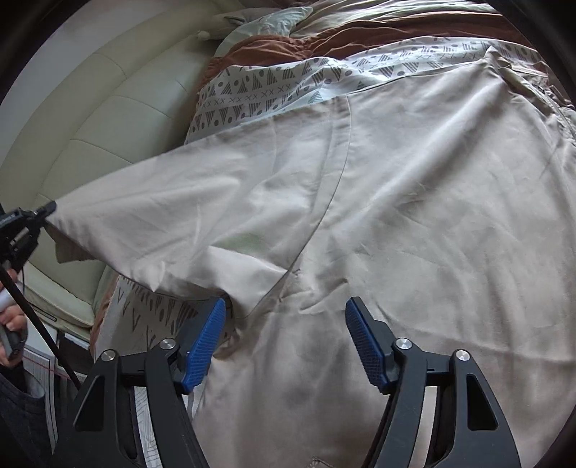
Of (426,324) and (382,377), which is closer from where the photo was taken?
(382,377)

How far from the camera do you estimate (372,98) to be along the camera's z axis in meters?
0.236

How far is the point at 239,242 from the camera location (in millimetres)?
197

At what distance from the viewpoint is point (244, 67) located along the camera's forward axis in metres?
0.404

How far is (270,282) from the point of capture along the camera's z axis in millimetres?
180

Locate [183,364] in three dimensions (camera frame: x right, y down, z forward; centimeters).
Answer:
(-3.9, 4.5, 7.0)

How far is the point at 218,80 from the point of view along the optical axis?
1.410 feet

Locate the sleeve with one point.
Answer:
[187, 202]

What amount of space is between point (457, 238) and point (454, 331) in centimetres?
6.5

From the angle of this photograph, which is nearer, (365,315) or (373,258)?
(365,315)

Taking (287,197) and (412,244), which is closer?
(412,244)

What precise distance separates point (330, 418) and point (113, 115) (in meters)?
0.829

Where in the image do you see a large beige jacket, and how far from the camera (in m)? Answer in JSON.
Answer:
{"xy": [414, 187], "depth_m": 0.160}

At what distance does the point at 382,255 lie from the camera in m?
0.155

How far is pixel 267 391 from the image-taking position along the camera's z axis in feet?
0.489

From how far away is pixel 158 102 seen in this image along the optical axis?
558 mm

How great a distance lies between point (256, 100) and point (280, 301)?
437 millimetres

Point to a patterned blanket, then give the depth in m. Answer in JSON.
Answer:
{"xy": [274, 90], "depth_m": 0.405}

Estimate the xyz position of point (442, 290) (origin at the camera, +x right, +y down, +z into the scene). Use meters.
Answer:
(0.095, 0.029, 0.115)

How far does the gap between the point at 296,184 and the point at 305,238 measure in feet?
0.206
